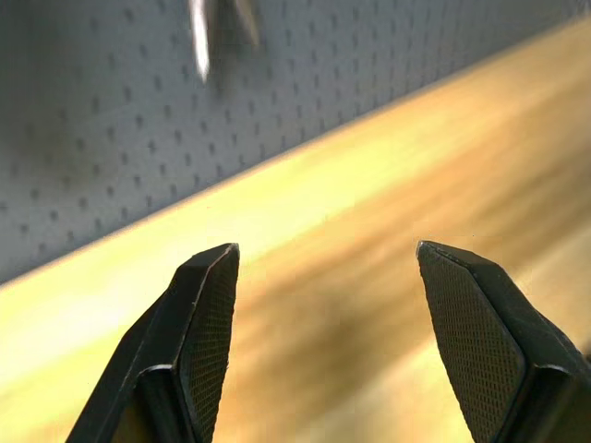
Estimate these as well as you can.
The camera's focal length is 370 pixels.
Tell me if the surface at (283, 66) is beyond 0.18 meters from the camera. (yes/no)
Yes
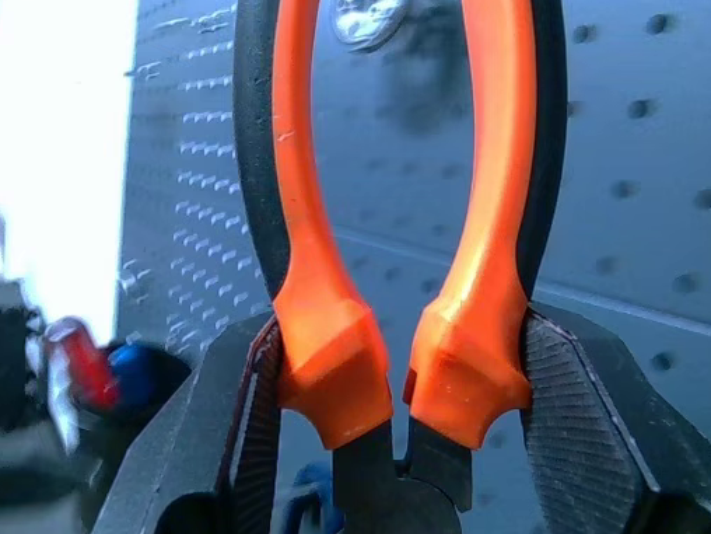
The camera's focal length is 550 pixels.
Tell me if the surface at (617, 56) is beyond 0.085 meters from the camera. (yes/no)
Yes
